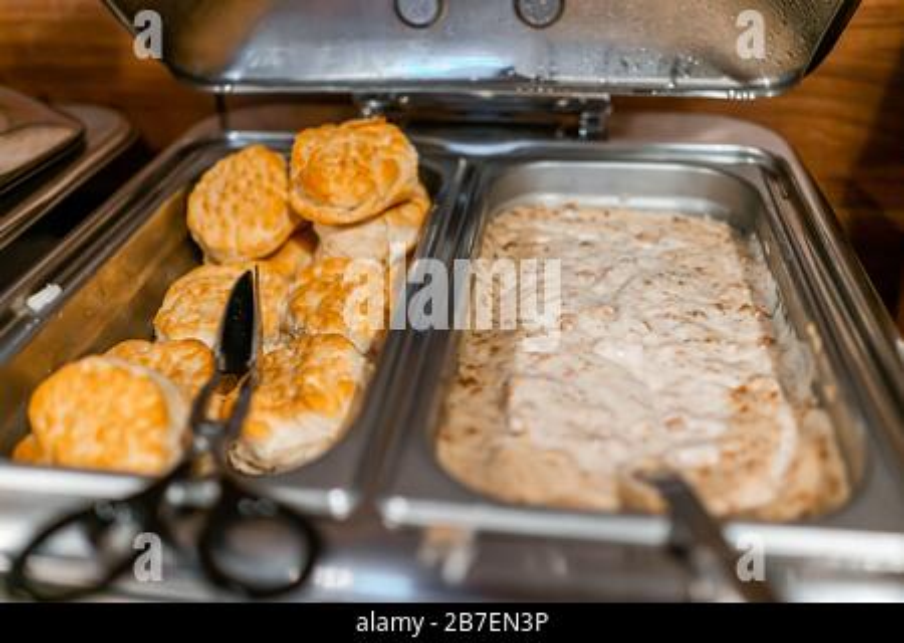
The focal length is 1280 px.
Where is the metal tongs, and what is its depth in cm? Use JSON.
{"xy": [185, 477], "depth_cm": 55.0}
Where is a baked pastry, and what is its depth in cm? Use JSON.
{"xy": [107, 418], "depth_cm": 58.0}
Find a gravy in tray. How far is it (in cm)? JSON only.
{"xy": [639, 374], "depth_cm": 66.0}
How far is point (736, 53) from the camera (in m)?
0.782
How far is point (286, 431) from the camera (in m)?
0.610
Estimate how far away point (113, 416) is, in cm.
58.0
